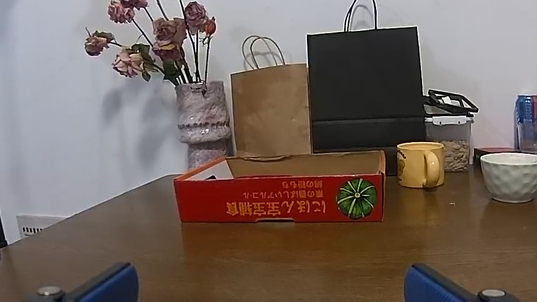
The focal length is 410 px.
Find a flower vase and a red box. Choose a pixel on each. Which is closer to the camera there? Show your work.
Flower vase: pixel (205, 128), depth ≈ 97.7 cm
Red box: pixel (331, 186), depth ≈ 58.2 cm
Comparison: 58.2 < 97.7
Answer: red box
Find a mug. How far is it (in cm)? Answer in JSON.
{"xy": [420, 161], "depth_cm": 73.2}
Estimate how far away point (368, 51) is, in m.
0.852
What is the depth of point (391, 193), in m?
0.732
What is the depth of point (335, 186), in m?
0.581
